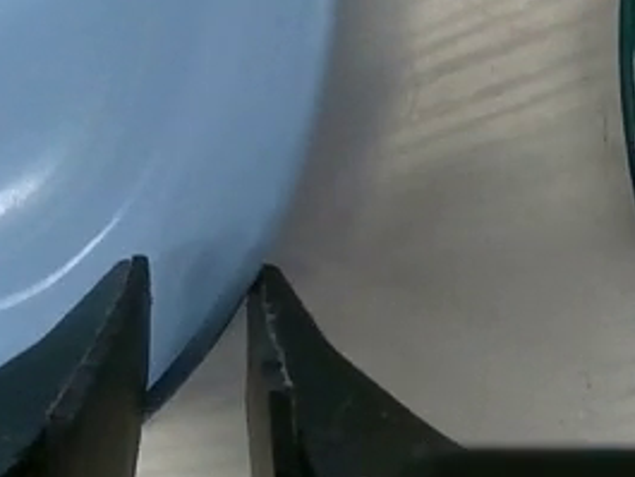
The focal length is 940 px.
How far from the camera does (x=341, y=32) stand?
15.0cm

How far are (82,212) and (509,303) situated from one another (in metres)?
0.074

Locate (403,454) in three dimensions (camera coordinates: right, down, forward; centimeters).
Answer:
(0.7, 1.7, 7.8)

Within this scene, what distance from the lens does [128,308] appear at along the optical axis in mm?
126

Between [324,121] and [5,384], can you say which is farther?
[324,121]

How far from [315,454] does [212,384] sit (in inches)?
3.66

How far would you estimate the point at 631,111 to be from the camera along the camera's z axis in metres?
0.120

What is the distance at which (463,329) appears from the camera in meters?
0.153

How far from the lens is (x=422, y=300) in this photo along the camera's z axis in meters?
0.154

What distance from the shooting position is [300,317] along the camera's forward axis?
119mm

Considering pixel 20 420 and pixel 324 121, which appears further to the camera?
pixel 324 121

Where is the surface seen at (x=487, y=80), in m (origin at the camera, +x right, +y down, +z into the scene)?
(0.026, -0.024, 0.145)

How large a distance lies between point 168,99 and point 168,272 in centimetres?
2.9

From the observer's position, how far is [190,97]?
15.5 cm

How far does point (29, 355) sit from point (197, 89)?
6.6cm

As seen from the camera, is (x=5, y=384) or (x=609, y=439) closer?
(x=5, y=384)

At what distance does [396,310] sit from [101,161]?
0.186ft

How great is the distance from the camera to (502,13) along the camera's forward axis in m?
0.143

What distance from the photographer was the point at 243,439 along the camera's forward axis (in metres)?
0.169

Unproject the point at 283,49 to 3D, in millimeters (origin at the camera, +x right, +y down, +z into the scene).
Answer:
(-6, -30, 149)
